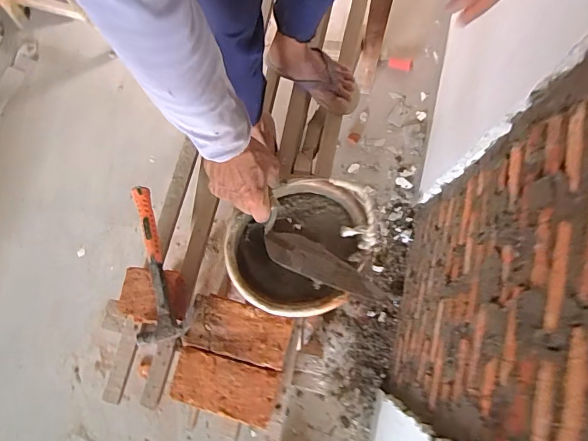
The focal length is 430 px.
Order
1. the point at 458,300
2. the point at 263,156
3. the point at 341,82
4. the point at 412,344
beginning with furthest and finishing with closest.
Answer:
the point at 412,344
the point at 458,300
the point at 341,82
the point at 263,156

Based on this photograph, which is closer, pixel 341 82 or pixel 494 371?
pixel 494 371

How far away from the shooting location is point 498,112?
1.055 meters

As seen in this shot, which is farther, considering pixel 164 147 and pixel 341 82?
pixel 164 147

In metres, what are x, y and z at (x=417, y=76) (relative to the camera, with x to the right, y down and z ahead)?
(0.501, -0.610, 1.866)

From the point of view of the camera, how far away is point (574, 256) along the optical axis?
696 mm

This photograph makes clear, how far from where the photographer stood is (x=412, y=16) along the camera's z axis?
205.0cm

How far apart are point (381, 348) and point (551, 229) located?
99.9 centimetres

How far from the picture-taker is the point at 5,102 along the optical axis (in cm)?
178.6

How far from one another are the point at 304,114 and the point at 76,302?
1.251m

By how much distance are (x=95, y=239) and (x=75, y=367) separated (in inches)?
20.21

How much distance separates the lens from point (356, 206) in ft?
2.560

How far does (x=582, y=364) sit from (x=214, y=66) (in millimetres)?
606

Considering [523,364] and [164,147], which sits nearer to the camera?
[523,364]

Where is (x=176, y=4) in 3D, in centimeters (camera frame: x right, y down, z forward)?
(-9.8, -17.7, 33.4)

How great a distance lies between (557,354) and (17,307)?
177.3 cm

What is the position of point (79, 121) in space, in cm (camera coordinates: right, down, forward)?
(-98.0, -45.3, 181.0)

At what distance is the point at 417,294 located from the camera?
5.030 feet

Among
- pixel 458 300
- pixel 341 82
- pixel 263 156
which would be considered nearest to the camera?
pixel 263 156

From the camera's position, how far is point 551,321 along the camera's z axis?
71.3 centimetres

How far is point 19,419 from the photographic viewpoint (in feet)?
4.865

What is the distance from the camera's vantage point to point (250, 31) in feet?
2.043

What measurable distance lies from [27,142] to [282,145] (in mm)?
1411
